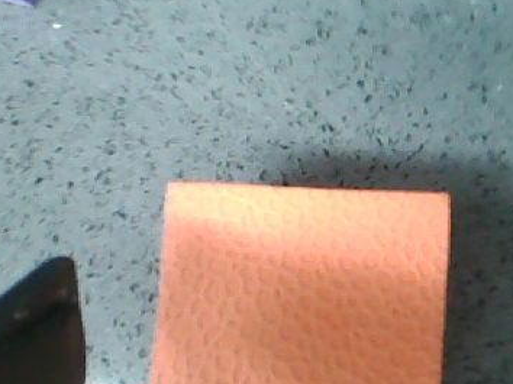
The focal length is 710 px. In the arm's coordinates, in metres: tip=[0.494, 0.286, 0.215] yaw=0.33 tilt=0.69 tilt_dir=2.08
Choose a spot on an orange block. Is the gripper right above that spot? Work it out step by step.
Orange block: pixel (299, 357)
Where the gripper would land: (342, 306)
Gap right in the picture ≈ -0.009 m
Gap up in the picture ≈ -0.010 m
Picture right, in the arm's axes = (cos(yaw), sin(yaw)) = (cos(0.33), sin(0.33)) = (0.946, 0.324)
Picture up, in the arm's axes = (-sin(yaw), cos(yaw)) = (-0.324, 0.946)
Move = gap right × picture right + gap up × picture up = -0.009 × (0.946, 0.324) + (-0.010) × (-0.324, 0.946) = (-0.005, -0.012) m
New position = tip + move = (0.494, 0.286) + (-0.005, -0.012) = (0.489, 0.274) m
Length of the move = √((-0.005)² + (-0.012)²) = 0.013 m
Lined up (within 0.02 m)? 0.013 < 0.02, so yes
